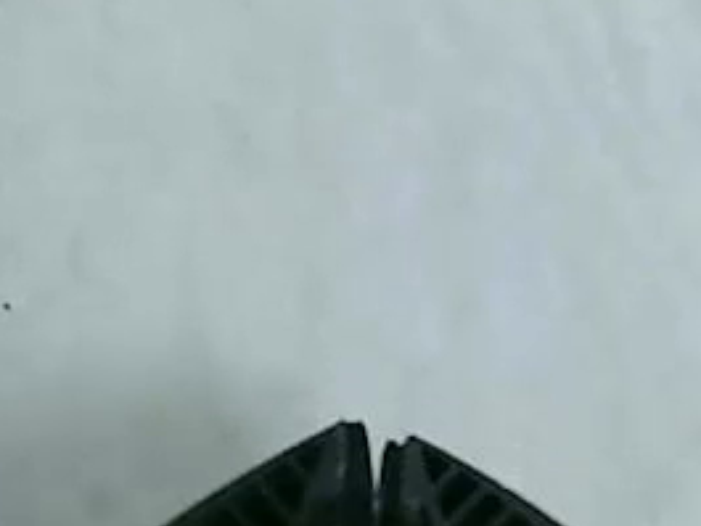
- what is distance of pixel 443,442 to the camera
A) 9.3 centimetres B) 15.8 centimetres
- B
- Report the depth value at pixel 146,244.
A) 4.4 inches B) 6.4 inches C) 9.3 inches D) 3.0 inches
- B
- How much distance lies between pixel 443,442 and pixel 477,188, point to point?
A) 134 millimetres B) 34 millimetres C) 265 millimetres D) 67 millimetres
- B
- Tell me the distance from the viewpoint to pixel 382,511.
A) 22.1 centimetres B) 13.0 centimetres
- B
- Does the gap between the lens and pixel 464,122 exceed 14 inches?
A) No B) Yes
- A
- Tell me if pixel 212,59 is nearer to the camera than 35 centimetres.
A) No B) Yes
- B
